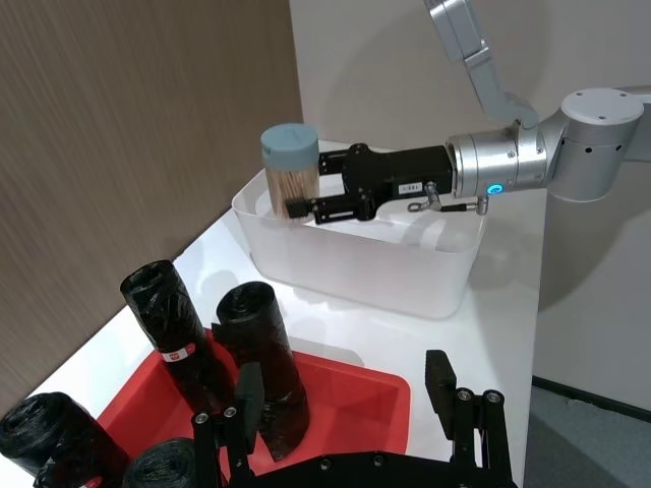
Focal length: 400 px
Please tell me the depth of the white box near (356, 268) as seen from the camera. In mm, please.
456 mm.

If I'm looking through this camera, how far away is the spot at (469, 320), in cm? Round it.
46 cm.

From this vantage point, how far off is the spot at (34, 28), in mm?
375 mm.

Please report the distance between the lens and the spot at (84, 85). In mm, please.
429 mm.

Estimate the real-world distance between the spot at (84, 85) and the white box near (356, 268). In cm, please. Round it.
36 cm.

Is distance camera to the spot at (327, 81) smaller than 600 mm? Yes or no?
No.

